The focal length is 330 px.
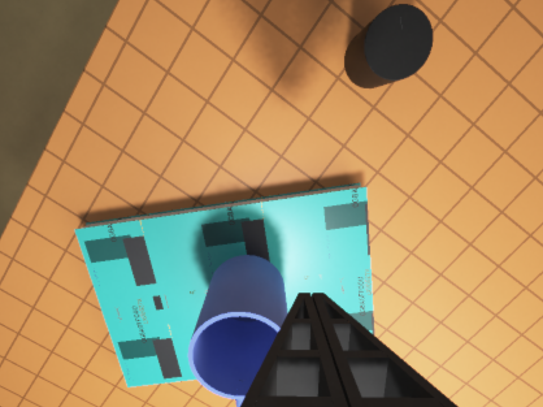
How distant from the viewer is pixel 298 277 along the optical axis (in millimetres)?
288

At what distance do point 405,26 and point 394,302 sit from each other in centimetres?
22.9

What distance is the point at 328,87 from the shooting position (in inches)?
10.73

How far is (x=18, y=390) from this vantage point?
33.3 centimetres

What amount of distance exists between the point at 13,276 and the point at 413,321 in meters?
0.387

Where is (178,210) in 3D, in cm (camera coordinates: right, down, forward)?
(-8.2, 0.7, 29.1)

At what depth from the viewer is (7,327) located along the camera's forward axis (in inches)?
12.42

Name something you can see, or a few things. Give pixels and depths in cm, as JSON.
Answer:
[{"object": "book", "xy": [189, 249], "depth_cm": 28.0}, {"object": "mug", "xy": [237, 338], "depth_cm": 26.6}, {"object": "cylinder", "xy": [390, 47], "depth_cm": 21.5}]

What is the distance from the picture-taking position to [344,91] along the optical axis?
0.273 metres

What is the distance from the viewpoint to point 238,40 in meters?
0.264

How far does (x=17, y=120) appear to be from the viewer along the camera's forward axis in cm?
111.3

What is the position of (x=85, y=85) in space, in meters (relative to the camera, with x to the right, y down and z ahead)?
(-0.148, -0.092, 0.268)

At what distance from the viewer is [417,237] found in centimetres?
30.2
